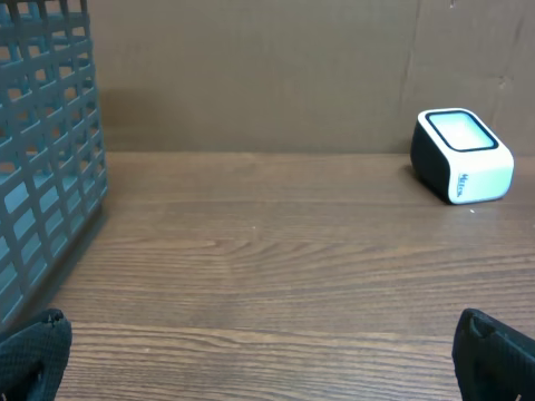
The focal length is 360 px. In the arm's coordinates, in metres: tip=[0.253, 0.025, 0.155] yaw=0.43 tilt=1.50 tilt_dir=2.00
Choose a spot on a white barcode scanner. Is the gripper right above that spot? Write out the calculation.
White barcode scanner: at (461, 159)
Going straight down, the gripper lands: below the image
Gap right in the image ~ 0.250 m
Gap up in the image ~ 0.341 m
Image right, in the arm's axes = (cos(yaw), sin(yaw)) = (cos(0.43), sin(0.43)) = (0.909, 0.417)
Image up, in the arm's axes = (-sin(yaw), cos(yaw)) = (-0.417, 0.909)
Move = gap right * image right + gap up * image up = 0.250 * (0.909, 0.417) + 0.341 * (-0.417, 0.909) = (0.085, 0.414) m
New position = tip + move = (0.253, 0.025) + (0.085, 0.414) = (0.338, 0.439) m
Length of the move = sqrt(0.085**2 + 0.414**2) = 0.423 m
Lined up (within 0.02 m)? 0.423 >= 0.02, so no
